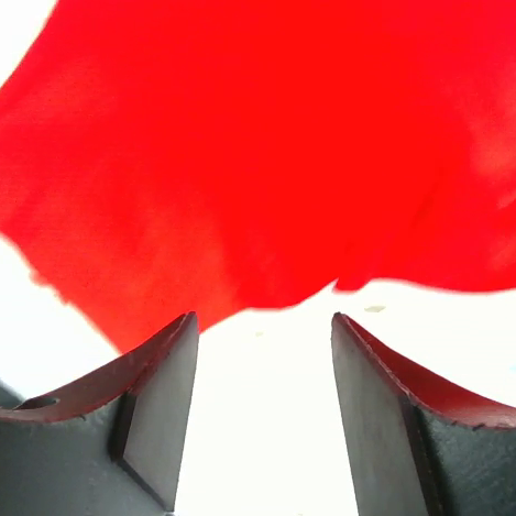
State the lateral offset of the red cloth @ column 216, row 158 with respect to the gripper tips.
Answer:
22mm left.
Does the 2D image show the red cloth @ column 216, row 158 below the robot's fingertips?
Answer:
No.
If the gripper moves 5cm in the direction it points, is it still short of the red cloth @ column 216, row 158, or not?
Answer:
Yes.
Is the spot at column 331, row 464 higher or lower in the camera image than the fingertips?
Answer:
Lower.
